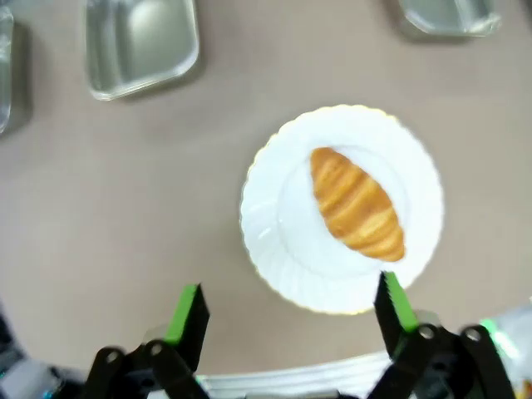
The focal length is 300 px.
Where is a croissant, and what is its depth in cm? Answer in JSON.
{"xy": [357, 211], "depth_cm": 27.6}
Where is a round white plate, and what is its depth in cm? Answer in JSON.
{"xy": [324, 276], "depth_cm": 32.9}
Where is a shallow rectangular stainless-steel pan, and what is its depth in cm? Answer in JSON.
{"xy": [143, 41], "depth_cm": 29.7}
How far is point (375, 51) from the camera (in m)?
0.293
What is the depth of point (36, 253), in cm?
35.4
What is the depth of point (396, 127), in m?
0.292
